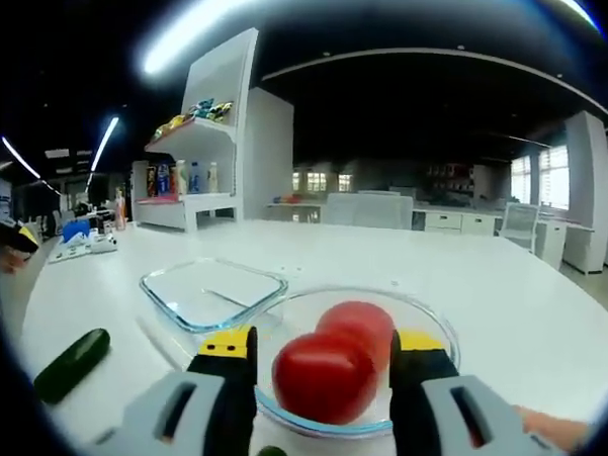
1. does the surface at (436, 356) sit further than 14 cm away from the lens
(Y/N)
N
